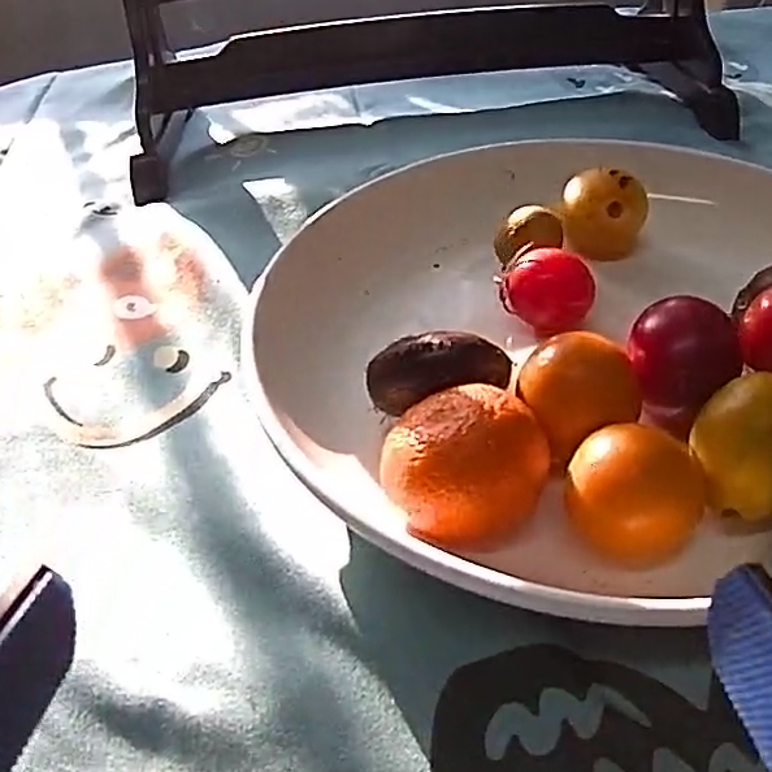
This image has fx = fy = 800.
Teleop here, how wide is the fruit located at (464, 459) so I can set the jaws in millimeters? Answer in JSON.
Answer:
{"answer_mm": 41}
The dark stand located at (666, 37) is how far from the wide white ceramic plate located at (391, 260) in millimeters? Answer in JSON.
Answer:
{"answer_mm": 284}
Give the depth of the dark stand located at (666, 37) relative to the camera. Answer in millimeters. Answer in JSON.
Answer:
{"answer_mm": 472}
